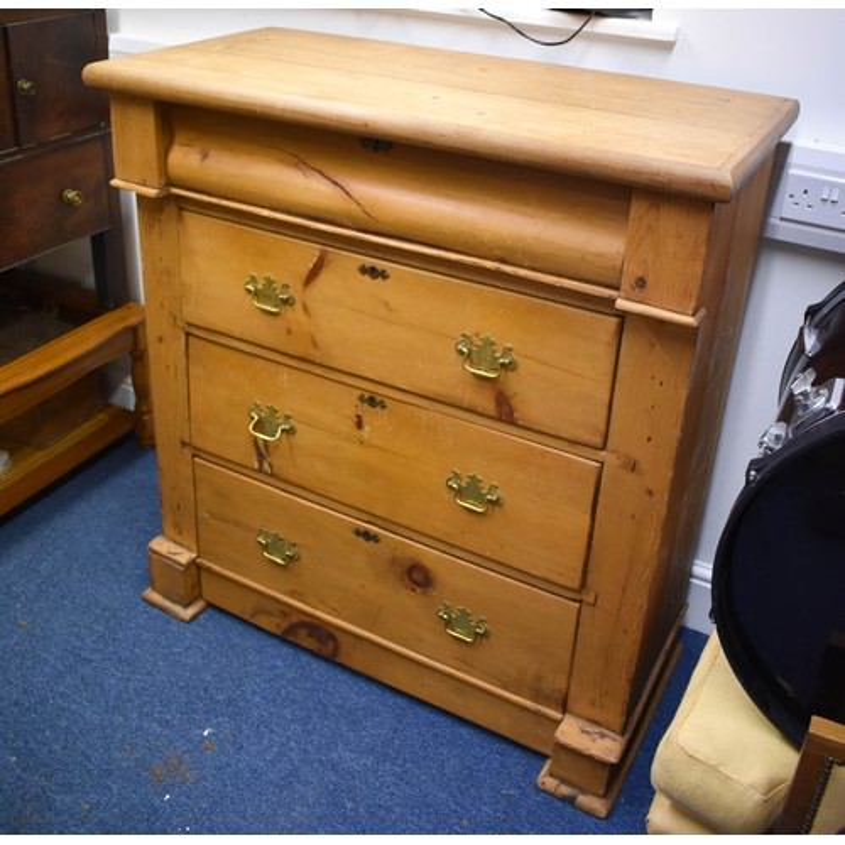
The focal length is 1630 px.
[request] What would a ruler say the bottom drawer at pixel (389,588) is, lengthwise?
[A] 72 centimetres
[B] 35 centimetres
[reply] A
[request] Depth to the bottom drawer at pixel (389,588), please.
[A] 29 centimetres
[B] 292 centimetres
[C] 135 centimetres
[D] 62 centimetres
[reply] B
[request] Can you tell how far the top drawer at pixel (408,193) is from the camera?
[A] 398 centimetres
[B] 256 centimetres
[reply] B
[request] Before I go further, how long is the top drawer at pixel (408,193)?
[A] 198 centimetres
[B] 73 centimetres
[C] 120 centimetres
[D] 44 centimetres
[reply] B
